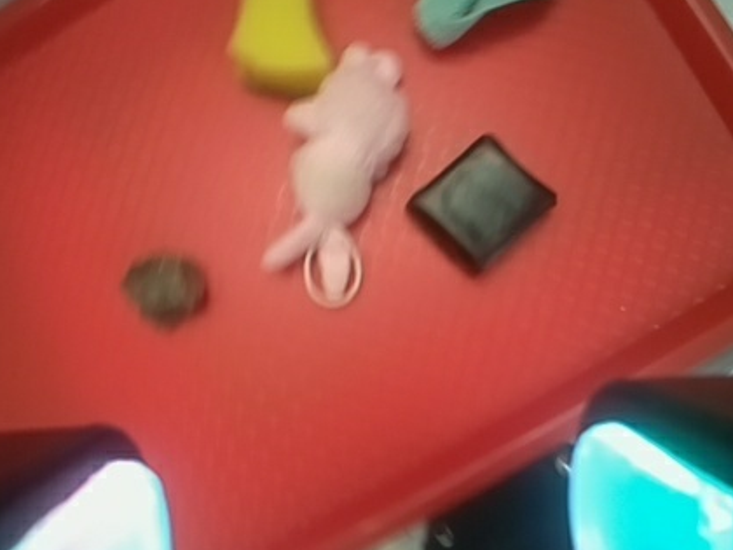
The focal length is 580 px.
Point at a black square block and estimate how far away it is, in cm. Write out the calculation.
Location: (482, 201)
Opposite edges: (438, 244), (519, 166)
Span in the image = sqrt((519 - 438)^2 + (244 - 166)^2) = 112 px
True span ≈ 4.6 cm
Depth = focal length * true span / span in the image = 580 * 4.6 / 112 = 23.8 cm
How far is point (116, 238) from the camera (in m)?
0.268
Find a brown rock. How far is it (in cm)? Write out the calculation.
Location: (168, 287)
Opposite edges: (135, 305), (202, 268)
Span in the image = sqrt((202 - 135)^2 + (305 - 268)^2) = 77 px
True span ≈ 3.2 cm
Depth = focal length * true span / span in the image = 580 * 3.2 / 77 = 24.1 cm
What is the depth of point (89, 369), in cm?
26.6
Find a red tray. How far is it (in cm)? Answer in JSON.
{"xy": [35, 170], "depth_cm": 27.3}
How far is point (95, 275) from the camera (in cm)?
26.8
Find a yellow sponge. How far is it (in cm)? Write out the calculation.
Location: (280, 21)
Opposite edges: (231, 38), (317, 15)
Span in the image = sqrt((317 - 231)^2 + (38 - 15)^2) = 89 px
True span ≈ 3.7 cm
Depth = focal length * true span / span in the image = 580 * 3.7 / 89 = 24.1 cm
